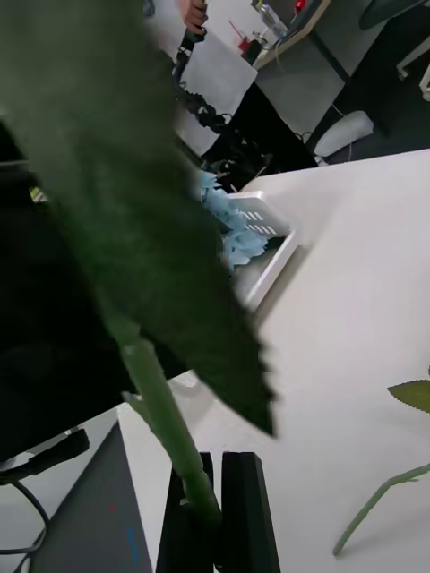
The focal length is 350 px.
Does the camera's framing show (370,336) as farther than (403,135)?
No

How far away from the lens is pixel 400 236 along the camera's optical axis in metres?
0.460

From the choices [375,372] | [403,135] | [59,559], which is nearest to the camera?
[375,372]

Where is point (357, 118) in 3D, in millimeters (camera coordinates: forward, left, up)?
(2064, -872, 1002)

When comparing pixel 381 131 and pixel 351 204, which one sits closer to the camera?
pixel 351 204

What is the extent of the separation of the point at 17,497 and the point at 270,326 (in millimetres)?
2739

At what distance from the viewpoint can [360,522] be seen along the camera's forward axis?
0.316 m

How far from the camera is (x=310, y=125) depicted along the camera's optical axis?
252.6 cm

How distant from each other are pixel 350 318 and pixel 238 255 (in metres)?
0.252

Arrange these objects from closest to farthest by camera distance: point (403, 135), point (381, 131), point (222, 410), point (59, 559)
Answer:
point (222, 410) → point (403, 135) → point (381, 131) → point (59, 559)

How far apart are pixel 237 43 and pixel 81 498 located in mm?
3218

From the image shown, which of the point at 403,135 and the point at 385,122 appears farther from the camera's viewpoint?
the point at 385,122

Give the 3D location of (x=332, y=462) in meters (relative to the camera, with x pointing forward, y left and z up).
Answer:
(0.367, -0.129, -0.184)

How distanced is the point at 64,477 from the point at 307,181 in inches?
109.02

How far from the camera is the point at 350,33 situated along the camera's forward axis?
2392mm

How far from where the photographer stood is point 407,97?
76.69 inches

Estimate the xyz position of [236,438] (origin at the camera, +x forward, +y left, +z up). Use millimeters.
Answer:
(498, -36, -214)

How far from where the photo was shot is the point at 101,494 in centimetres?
228.0

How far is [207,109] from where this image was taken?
3.208 feet

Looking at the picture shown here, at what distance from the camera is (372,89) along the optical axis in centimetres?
228.8

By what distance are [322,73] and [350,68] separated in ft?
0.889

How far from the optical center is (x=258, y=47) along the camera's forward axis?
2.135m

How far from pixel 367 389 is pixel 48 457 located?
0.326 metres
